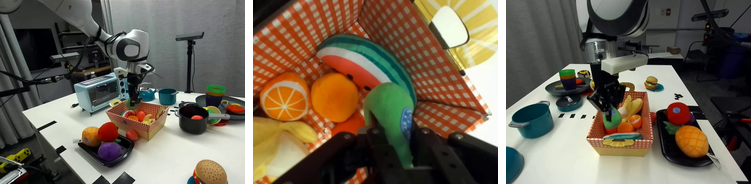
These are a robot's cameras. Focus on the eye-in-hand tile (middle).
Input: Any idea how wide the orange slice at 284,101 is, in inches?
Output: approx. 2.1 inches
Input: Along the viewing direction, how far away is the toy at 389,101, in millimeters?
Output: approx. 150 millimeters
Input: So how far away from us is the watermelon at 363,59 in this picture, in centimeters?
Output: approx. 19.7 centimeters
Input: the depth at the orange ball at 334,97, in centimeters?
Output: approx. 21.1 centimeters
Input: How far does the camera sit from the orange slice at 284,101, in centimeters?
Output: approx. 20.9 centimeters
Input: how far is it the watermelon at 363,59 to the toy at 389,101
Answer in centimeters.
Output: approx. 6.4 centimeters
